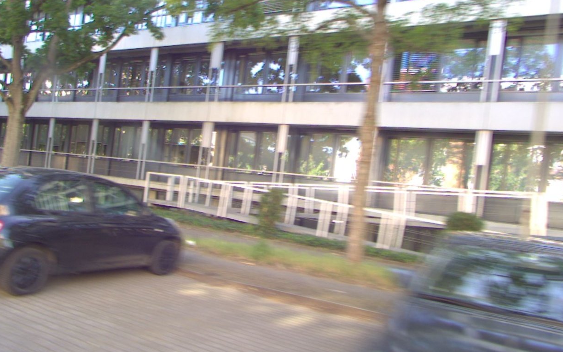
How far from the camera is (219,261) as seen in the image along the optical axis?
9.01m

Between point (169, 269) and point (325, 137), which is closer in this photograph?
point (169, 269)

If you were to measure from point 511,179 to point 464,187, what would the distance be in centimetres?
150

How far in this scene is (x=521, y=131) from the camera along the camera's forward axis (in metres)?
15.2

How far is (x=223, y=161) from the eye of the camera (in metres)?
21.7

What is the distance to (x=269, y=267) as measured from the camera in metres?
8.86

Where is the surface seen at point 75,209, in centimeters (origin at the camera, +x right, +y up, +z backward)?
(-286, -45, -610)

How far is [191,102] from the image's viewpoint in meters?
23.1

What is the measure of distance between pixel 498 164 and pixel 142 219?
45.1 ft

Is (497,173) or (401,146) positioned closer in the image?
(497,173)

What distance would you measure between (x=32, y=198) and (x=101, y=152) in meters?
21.5

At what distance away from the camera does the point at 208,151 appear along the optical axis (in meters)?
22.3

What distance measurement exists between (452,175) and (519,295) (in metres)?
13.0

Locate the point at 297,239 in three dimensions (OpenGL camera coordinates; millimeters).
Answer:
(449, -1780, -13207)

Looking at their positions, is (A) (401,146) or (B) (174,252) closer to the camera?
(B) (174,252)

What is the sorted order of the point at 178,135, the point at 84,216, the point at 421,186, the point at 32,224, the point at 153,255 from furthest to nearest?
1. the point at 178,135
2. the point at 421,186
3. the point at 153,255
4. the point at 84,216
5. the point at 32,224

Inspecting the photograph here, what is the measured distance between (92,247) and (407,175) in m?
14.1

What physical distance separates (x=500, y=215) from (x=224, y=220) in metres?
9.61

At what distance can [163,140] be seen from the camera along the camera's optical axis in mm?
23589

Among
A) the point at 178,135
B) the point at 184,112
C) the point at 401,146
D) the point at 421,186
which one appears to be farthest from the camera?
the point at 178,135

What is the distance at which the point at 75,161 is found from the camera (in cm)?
2643

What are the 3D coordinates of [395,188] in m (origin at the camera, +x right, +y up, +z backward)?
(3.61, -0.40, -14.79)

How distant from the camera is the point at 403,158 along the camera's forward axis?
1806cm
